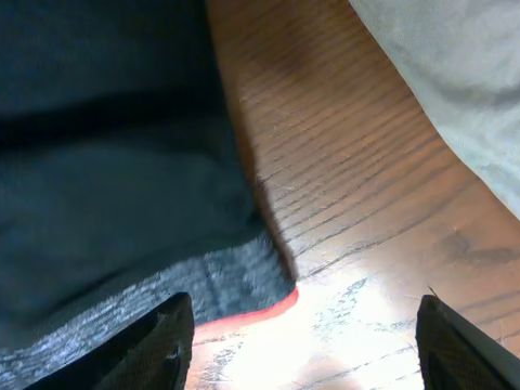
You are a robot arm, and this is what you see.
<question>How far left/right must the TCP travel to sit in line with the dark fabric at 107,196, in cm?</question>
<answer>Roughly 9.3 cm left.</answer>
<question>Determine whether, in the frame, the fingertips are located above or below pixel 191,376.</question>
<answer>The fingertips appear above pixel 191,376 in the frame.</answer>
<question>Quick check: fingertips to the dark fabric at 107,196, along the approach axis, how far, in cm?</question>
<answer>7.5 cm more.</answer>
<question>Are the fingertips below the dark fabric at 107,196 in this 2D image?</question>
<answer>Yes.</answer>
